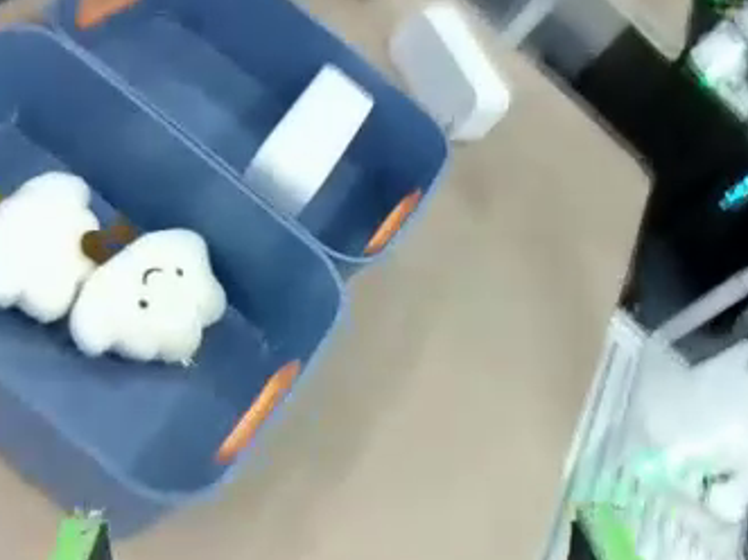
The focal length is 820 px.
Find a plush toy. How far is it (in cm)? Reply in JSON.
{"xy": [148, 308], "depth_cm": 45.4}
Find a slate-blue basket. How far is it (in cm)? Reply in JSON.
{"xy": [127, 439], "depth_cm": 46.2}
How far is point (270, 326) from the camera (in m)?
0.54
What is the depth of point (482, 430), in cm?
62.1
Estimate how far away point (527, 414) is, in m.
0.65
